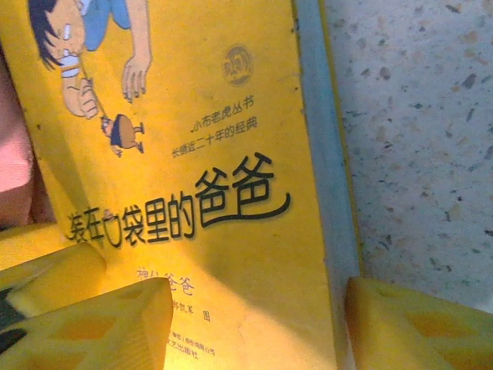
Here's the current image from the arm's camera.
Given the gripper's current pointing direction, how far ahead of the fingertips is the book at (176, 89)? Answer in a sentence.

Counting only the direction the gripper points, the book at (176, 89) is ahead of the jaw tips by 0.030 metres.

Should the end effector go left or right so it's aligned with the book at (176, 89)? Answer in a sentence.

To bring the tool in line with the book at (176, 89), nudge it left.

